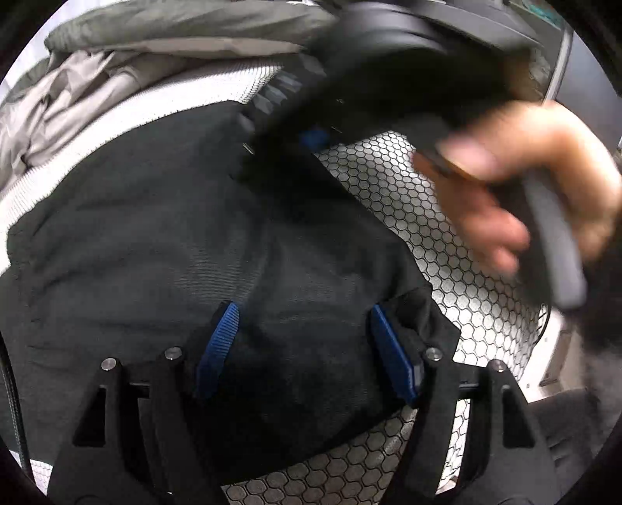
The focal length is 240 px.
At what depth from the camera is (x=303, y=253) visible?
0.13m

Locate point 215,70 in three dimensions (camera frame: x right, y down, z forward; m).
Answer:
(-0.194, -0.387, 0.381)

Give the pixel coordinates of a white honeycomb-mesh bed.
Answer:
[420, 194]

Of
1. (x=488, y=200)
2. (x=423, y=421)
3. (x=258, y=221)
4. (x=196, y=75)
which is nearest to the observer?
(x=423, y=421)

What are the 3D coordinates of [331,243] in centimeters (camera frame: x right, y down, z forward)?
(1.5, -0.4, 13.8)

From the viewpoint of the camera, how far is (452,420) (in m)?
0.04

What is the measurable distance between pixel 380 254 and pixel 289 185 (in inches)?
2.88

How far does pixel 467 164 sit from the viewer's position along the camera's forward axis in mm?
64

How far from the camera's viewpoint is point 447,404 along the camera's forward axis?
0.05 metres

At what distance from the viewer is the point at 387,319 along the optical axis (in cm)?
9.4

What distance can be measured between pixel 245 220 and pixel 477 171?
0.12m

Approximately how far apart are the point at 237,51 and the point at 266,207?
0.44 meters

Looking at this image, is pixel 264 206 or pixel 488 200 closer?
pixel 488 200

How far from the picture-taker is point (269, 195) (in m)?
0.15

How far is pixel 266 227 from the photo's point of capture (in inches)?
5.50

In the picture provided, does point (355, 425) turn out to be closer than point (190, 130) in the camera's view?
Yes

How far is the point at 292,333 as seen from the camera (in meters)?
0.11

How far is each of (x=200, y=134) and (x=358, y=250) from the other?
15.7 cm

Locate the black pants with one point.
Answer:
[155, 217]
